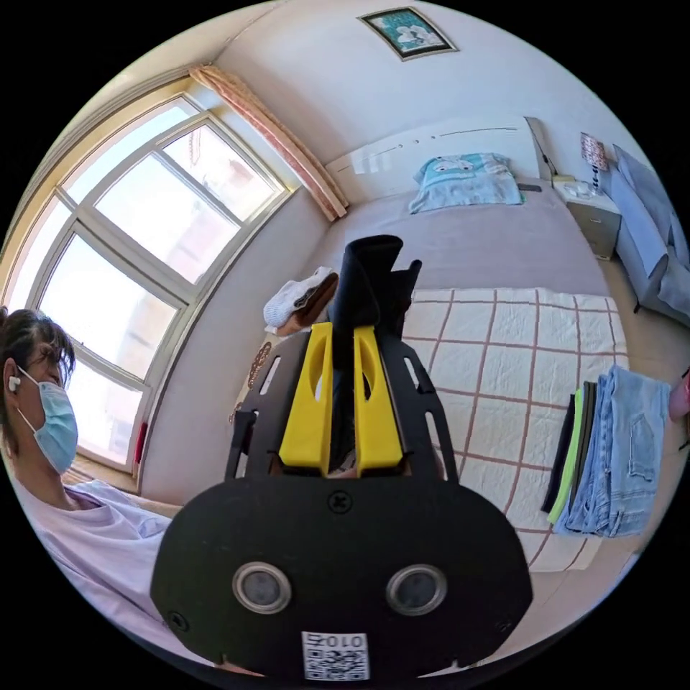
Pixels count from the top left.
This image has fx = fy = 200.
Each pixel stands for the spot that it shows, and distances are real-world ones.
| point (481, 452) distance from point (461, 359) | 13.0 inches |
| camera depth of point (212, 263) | 48.7 inches |
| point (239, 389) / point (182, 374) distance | 16.9 inches |
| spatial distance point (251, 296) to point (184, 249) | 26.5 inches |
